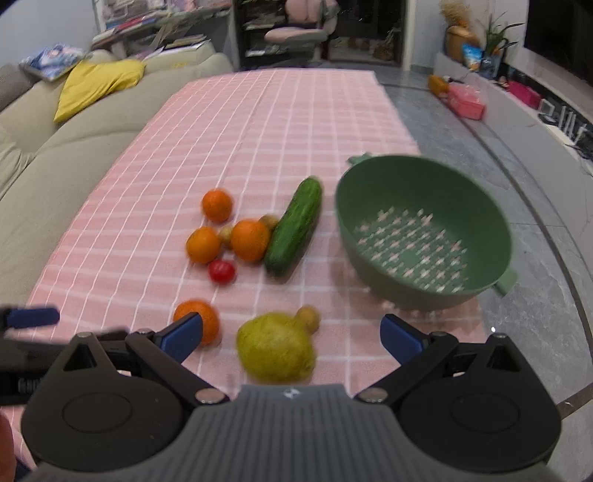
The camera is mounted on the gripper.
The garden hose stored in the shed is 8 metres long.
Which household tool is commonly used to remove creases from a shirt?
A clothes iron
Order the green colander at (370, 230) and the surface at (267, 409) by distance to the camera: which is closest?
the surface at (267, 409)
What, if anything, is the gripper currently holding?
Nothing
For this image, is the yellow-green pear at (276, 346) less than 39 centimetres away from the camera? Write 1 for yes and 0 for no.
1
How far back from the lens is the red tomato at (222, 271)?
28.1 centimetres
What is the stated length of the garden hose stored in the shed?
8 metres
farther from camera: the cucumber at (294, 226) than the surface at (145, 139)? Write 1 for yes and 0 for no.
0
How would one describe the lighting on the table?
Soft and fairly even
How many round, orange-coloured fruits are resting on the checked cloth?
There are four round, orange-coloured fruits on the cloth.
